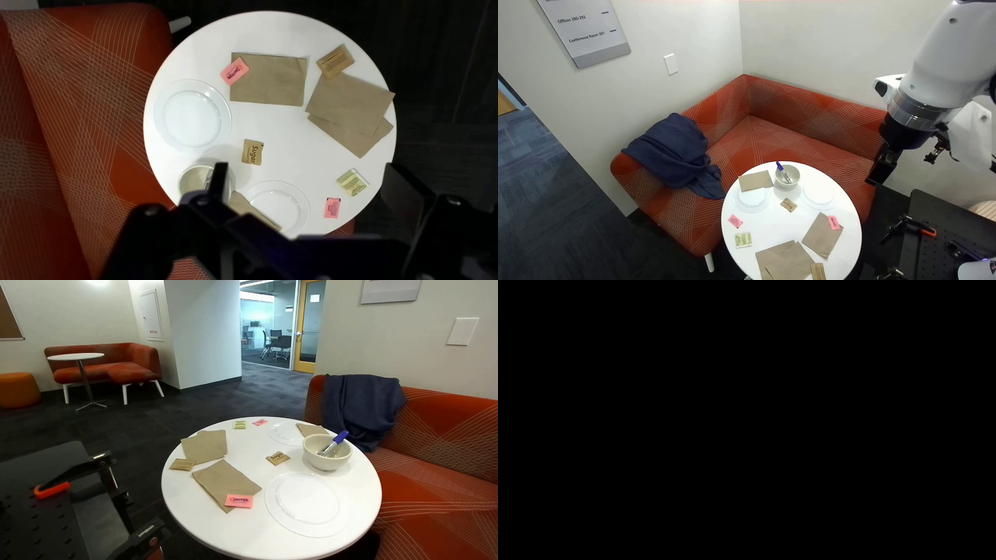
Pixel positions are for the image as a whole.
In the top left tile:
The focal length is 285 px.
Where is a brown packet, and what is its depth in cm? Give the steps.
Position in the image: (335, 62)
Endpoints: (322, 71), (349, 53)
Size in pixels = sqrt((349 - 322)^2 + (71 - 53)^2) = 32 px
Real size ≈ 6.7 cm
Distance from the camera = focal length * real size / size in pixels = 285 * 6.7 / 32 = 59.7 cm
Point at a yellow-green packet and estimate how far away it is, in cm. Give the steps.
Position in the image: (352, 182)
Endpoints: (344, 189), (360, 175)
Size in pixels = sqrt((360 - 344)^2 + (189 - 175)^2) = 21 px
Real size ≈ 5.5 cm
Distance from the camera = focal length * real size / size in pixels = 285 * 5.5 / 21 = 74.6 cm
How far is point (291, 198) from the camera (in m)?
0.742
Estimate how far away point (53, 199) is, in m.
1.052
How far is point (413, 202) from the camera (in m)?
0.130
